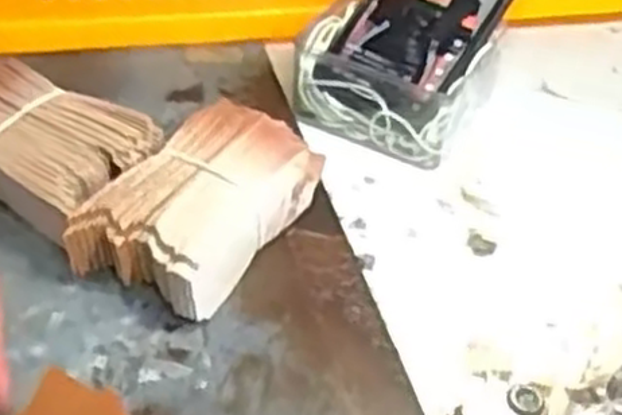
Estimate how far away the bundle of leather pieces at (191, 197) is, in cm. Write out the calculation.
Edges: (273, 117), (125, 283)
True span ≈ 10.7 cm
Span in pixels = √((273 - 125)² + (283 - 117)²) = 222 px
Focal length ≈ 960 px
Distance = focal length · true span / span in pixels = 960 · 10.7 / 222 = 46.3 cm
